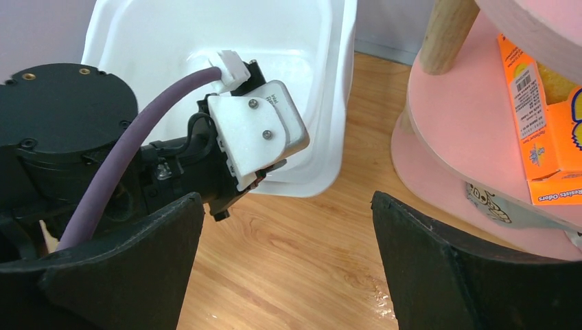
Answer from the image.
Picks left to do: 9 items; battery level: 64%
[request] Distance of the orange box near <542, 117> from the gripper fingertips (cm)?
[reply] It's 20.1 cm.
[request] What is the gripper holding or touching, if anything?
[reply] The gripper doesn't appear to be holding anything between its fingers.
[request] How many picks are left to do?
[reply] There are 9 items left to pick.
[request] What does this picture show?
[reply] A gripper's two dark fingers are over a wooden surface, with a black mechanical part and purple cable on the left, a white tray behind it, and a round tiered stand holding an orange package on the right.
